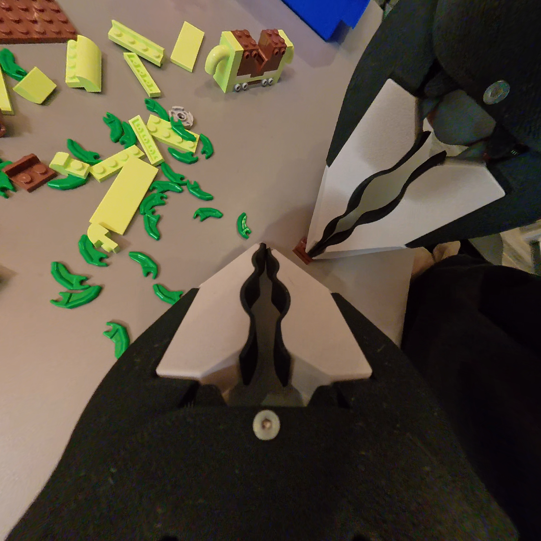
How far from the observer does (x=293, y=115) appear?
0.711ft

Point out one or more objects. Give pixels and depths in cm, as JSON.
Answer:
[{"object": "grey table", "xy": [263, 152], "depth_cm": 18.9}, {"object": "half-built lime-and-brown assembly", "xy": [248, 62], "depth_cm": 17.7}, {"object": "small brown brick", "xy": [302, 251], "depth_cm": 17.4}]

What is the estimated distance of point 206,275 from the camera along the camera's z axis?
14.2 centimetres

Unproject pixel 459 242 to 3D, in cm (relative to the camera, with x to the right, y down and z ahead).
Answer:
(28.6, -4.2, 34.3)

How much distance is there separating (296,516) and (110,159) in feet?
0.559

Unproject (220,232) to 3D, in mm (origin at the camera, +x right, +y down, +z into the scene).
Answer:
(-34, -26, 153)

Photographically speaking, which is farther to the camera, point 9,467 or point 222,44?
point 222,44

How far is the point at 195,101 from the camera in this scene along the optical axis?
0.173 m

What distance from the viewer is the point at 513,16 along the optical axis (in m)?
0.062

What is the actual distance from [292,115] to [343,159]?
0.143m

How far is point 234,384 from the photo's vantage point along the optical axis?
7.2 cm

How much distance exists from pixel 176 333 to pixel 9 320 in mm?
86

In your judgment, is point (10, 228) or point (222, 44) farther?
point (222, 44)

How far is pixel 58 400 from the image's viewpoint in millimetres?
99

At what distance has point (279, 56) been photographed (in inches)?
7.56

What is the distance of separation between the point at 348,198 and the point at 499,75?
0.061 meters

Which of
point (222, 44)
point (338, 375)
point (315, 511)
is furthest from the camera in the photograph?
point (222, 44)

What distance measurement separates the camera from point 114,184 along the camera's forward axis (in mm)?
128
